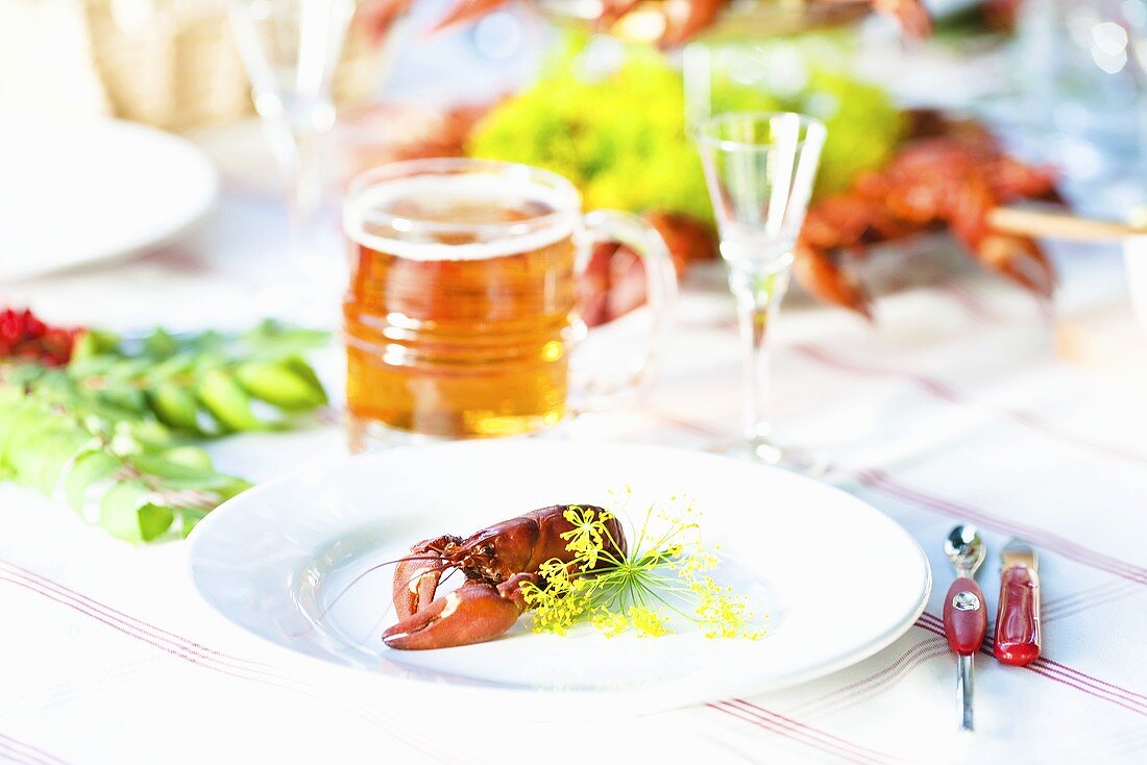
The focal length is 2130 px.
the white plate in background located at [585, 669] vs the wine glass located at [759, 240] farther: the wine glass
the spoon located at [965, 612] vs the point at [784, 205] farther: the point at [784, 205]
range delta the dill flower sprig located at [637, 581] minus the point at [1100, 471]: -14.9 cm
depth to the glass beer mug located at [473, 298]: 90.2 cm
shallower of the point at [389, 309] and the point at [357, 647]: the point at [357, 647]
